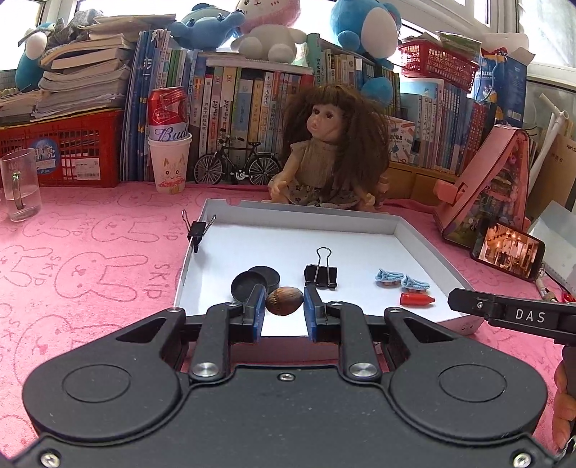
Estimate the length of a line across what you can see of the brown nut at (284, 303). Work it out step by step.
Real size ~ 1.7 cm
Edge pixels: (284, 286), (284, 315)
Apparent size = 315 - 286 = 29 px
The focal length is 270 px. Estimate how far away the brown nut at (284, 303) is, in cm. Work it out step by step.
Depth = focal length * real size / apparent size = 270 * 1.7 / 29 = 15.8 cm
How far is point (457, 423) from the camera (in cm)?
3.5
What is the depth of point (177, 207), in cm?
39.8
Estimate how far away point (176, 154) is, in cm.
40.6
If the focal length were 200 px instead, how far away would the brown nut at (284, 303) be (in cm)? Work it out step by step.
Depth = focal length * real size / apparent size = 200 * 1.7 / 29 = 11.7 cm
